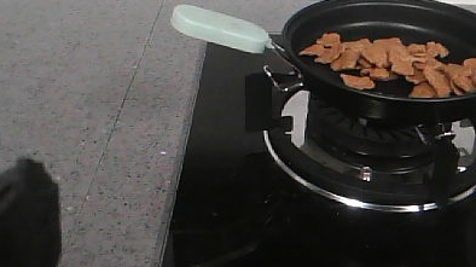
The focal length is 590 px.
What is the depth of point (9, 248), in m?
0.090
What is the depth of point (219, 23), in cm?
37.8
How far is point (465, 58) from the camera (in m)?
0.452
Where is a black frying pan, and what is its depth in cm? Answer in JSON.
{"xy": [419, 21], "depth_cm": 48.7}
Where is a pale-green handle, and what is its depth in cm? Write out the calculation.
Location: (197, 22)
Edges: (171, 15), (269, 42)
Span in pixels = √((269 − 171)² + (42 − 15)²) = 102 px
Real span ≈ 6.5 cm
Distance from the camera = focal length × real span ÷ span in pixels = 590 × 6.5 ÷ 102 = 37.6 cm
